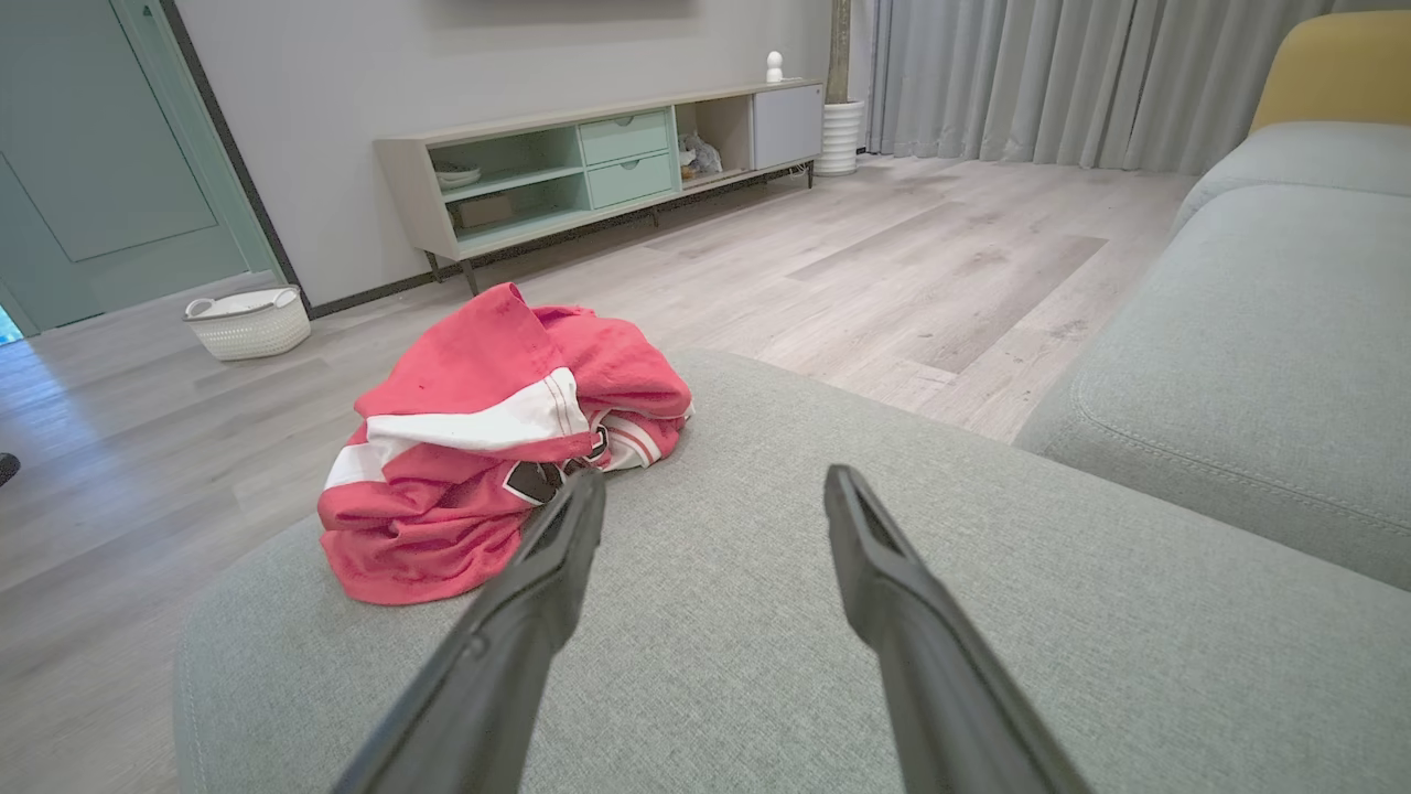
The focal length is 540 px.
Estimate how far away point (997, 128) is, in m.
3.132
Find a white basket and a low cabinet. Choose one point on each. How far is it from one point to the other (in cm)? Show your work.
White basket: pixel (249, 322), depth: about 157.9 cm
Low cabinet: pixel (594, 165), depth: about 201.4 cm
Difference across the image: about 115.7 cm
Depth difference = 201.4 - 157.9 = 43.5 cm
Distance = sqrt(difference across the image^2 + depth difference^2) = sqrt(115.7^2 + 43.5^2) = 123.6 cm
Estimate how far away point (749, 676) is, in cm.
24.8
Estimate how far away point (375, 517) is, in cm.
31.4
